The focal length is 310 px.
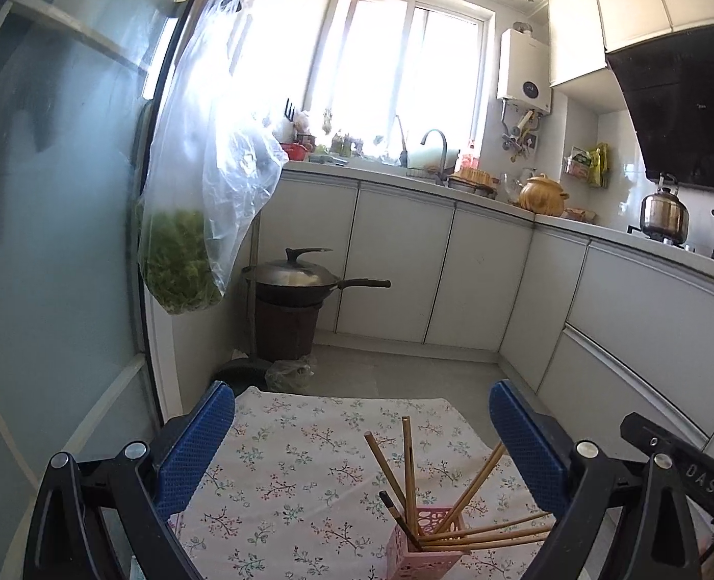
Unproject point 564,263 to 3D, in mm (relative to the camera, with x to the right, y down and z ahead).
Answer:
(789, -106, 1011)

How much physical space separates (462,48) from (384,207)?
1468 mm

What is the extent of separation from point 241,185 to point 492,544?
1.522 feet

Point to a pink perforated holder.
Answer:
[422, 550]

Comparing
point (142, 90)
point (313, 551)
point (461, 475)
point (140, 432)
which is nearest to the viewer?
point (142, 90)

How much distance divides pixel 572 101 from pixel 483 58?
2.217 feet

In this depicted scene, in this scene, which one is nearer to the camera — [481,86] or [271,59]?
[271,59]

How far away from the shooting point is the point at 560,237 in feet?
3.432

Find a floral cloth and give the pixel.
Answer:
(287, 474)

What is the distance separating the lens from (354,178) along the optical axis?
3.837 ft

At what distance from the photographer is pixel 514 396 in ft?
0.299

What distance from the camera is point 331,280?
3.411ft

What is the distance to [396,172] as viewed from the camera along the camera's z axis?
163.1cm

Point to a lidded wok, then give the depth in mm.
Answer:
(292, 275), 1003 mm

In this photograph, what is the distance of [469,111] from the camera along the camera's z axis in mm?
1678

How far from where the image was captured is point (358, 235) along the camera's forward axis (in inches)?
48.57

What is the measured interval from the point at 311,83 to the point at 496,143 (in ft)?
3.878

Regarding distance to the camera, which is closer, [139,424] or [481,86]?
[139,424]

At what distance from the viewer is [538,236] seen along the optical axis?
1.203m

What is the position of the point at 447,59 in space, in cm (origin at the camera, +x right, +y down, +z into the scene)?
(57.2, -150.6, 158.2)
